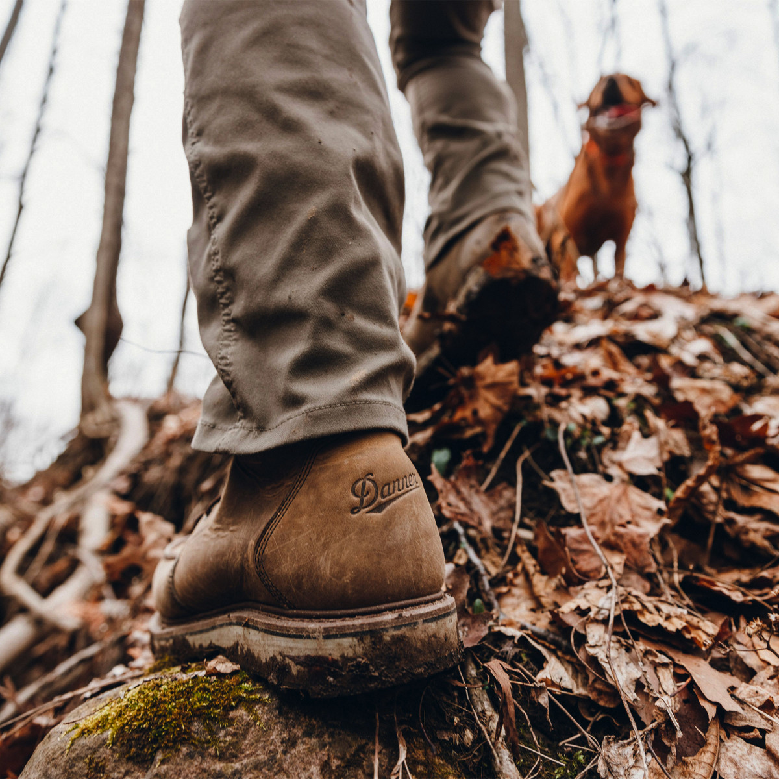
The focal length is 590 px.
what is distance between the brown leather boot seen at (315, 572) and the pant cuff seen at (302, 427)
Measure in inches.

3.5 inches

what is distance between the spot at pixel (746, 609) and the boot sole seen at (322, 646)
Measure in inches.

12.0 inches

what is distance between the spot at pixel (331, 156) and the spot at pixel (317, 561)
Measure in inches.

10.2 inches

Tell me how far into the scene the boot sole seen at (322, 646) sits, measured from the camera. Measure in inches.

13.3 inches

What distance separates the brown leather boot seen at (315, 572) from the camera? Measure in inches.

14.0 inches

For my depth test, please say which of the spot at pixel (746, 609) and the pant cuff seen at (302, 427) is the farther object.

the spot at pixel (746, 609)

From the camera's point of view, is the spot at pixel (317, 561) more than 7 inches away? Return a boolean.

true

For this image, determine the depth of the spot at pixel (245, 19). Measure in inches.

15.6 inches

